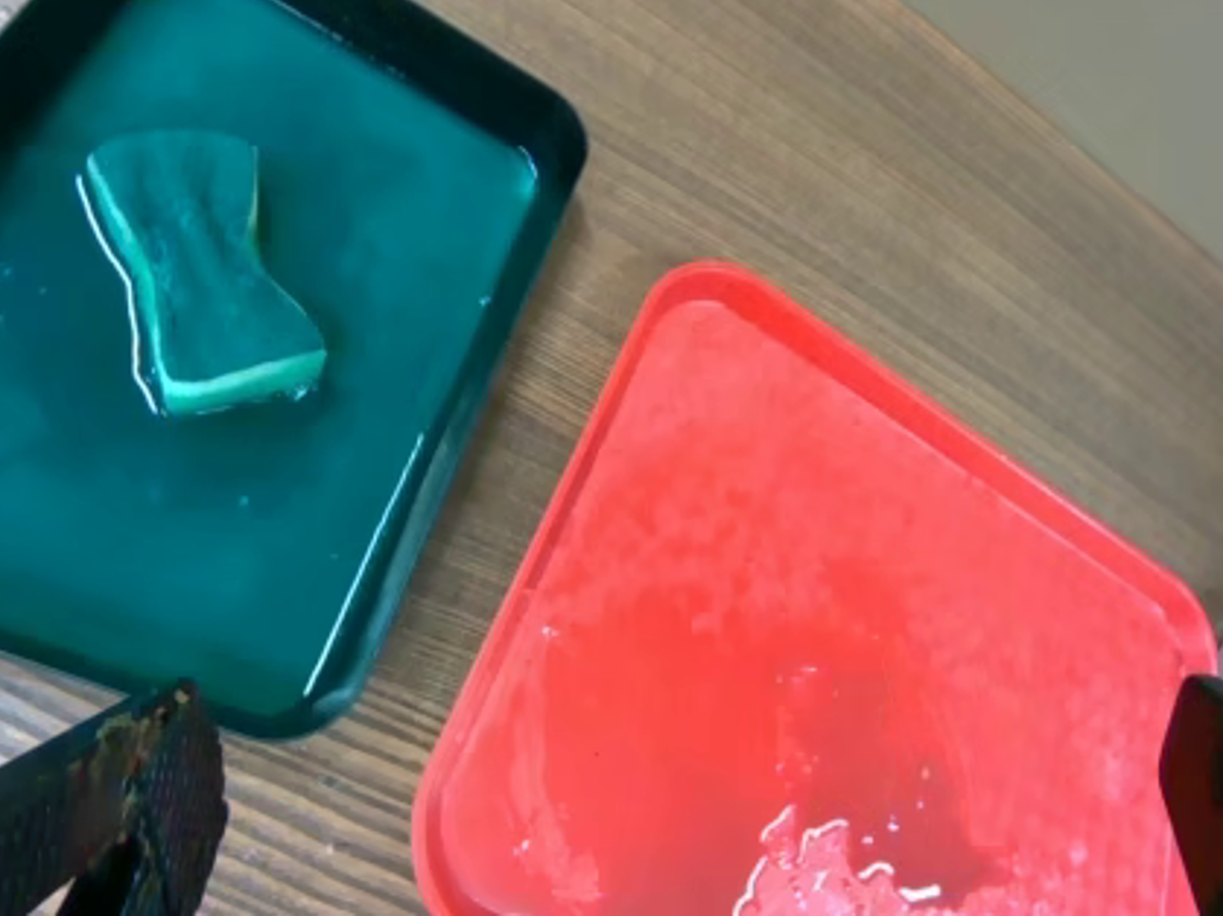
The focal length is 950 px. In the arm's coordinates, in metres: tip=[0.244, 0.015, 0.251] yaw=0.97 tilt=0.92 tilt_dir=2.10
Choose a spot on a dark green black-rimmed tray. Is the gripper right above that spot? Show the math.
Dark green black-rimmed tray: pixel (150, 549)
Spot straight below the gripper: (298, 731)
Gap right in the image: about -0.054 m
Gap up in the image: about 0.055 m
Image right, in the arm's axes = (cos(yaw), sin(yaw)) = (cos(0.97), sin(0.97)) = (0.565, 0.825)
Image up, in the arm's axes = (-sin(yaw), cos(yaw)) = (-0.825, 0.565)
Move = gap right * image right + gap up * image up = -0.054 * (0.565, 0.825) + 0.055 * (-0.825, 0.565) = (-0.076, -0.013) m
Goal = tip + move = (0.244, 0.015) + (-0.076, -0.013) = (0.168, 0.002) m
Distance to move = sqrt((-0.076)^2 + (-0.013)^2) = 0.077 m
Lined up (within 0.02 m)? 0.077 >= 0.02, so no
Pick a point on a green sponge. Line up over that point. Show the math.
Green sponge: pixel (229, 342)
Spot straight below the gripper: (298, 731)
Gap right in the image: about -0.042 m
Gap up in the image: about 0.120 m
Image right, in the arm's axes = (cos(yaw), sin(yaw)) = (cos(0.97), sin(0.97)) = (0.565, 0.825)
Image up, in the arm's axes = (-sin(yaw), cos(yaw)) = (-0.825, 0.565)
Move = gap right * image right + gap up * image up = -0.042 * (0.565, 0.825) + 0.120 * (-0.825, 0.565) = (-0.123, 0.033) m
Goal = tip + move = (0.244, 0.015) + (-0.123, 0.033) = (0.121, 0.048) m
Distance to move = sqrt((-0.123)^2 + 0.033^2) = 0.127 m
Lined up to begin with (within 0.02 m)? 0.127 >= 0.02, so no
